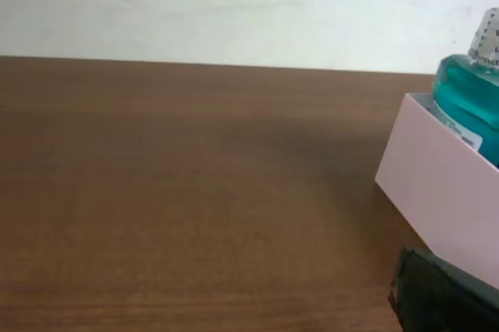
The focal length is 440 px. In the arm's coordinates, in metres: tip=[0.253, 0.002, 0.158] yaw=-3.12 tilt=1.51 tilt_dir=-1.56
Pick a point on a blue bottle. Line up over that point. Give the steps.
Blue bottle: pixel (483, 105)
Where the gripper would land: below the picture
Offset right in the picture ≈ 0.206 m
Offset up in the picture ≈ 0.200 m
Picture right, in the arm's axes = (cos(yaw), sin(yaw)) = (cos(-3.12), sin(-3.12)) = (-1.000, -0.022)
Picture up, in the arm's axes = (-sin(yaw), cos(yaw)) = (0.022, -1.000)
Move = offset right · picture right + offset up · picture up = 0.206 · (-1.000, -0.022) + 0.200 · (0.022, -1.000) = (-0.202, -0.205) m
Goal = tip + move = (0.253, 0.002) + (-0.202, -0.205) = (0.051, -0.203) m
Distance to move = √((-0.202)² + (-0.205)²) = 0.288 m
Lined up before moving (within 0.02 m)? 0.288 ≥ 0.02, so no
